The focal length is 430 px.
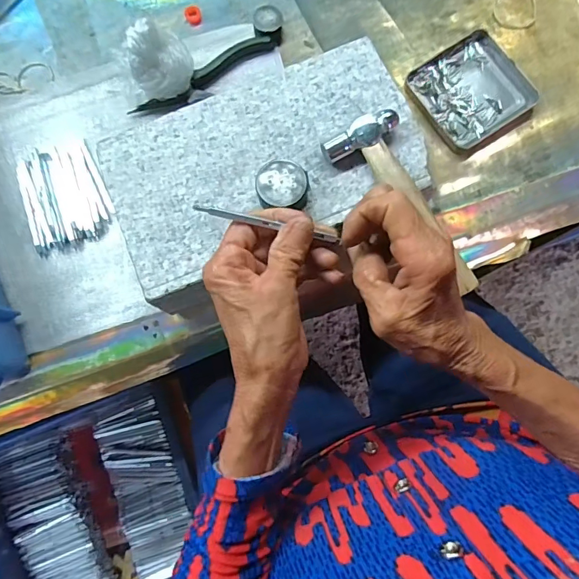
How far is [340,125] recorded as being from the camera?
347 mm

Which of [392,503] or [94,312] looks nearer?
[392,503]

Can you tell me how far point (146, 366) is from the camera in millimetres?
425

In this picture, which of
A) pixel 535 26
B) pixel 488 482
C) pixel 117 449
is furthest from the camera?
pixel 117 449

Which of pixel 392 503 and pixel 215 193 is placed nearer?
pixel 392 503

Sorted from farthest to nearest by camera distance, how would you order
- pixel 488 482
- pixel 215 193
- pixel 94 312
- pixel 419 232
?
pixel 94 312
pixel 215 193
pixel 488 482
pixel 419 232

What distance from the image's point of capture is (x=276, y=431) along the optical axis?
0.265 m

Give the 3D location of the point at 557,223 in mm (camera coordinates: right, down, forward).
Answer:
(263, -65, 426)

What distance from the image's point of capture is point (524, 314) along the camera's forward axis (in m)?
0.918

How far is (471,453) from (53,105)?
49.7 cm

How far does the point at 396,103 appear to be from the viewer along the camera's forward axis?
34.8cm

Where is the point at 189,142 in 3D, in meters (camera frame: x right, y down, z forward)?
(-0.080, -0.118, 0.349)

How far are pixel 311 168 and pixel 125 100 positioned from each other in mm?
232

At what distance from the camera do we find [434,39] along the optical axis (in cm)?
44.7

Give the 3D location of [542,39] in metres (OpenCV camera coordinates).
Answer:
(0.258, -0.255, 0.442)

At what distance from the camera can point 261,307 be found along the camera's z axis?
0.245m

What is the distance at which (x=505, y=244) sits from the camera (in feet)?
1.399

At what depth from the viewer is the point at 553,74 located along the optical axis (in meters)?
0.432

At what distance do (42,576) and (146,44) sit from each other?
681mm

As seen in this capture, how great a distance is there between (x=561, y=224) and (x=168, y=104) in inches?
15.94

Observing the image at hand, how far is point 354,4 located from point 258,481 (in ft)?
1.547

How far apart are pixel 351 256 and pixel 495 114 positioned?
271mm

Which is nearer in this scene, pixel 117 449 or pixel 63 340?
pixel 63 340
